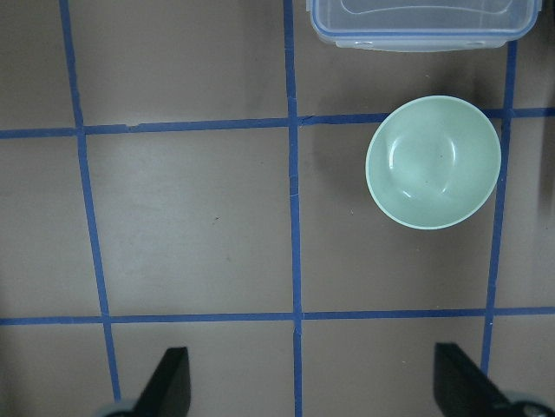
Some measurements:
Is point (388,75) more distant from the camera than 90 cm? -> No
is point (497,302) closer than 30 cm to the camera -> No
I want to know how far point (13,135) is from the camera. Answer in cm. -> About 46.8 cm.
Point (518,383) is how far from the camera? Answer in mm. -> Around 520 mm.
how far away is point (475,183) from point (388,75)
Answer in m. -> The distance is about 0.151 m.
